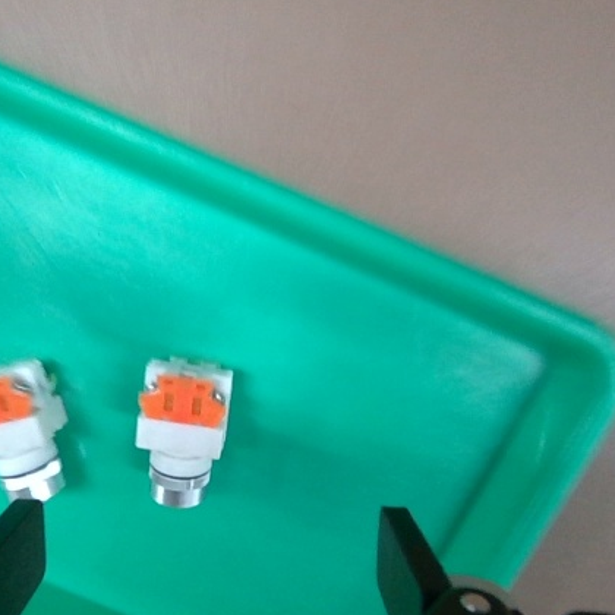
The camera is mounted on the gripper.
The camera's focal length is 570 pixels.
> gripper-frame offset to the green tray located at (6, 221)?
left 3.9 in, up 3.9 in, forward 3.9 in
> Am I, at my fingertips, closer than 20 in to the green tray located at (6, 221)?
yes
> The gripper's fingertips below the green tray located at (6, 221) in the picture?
yes
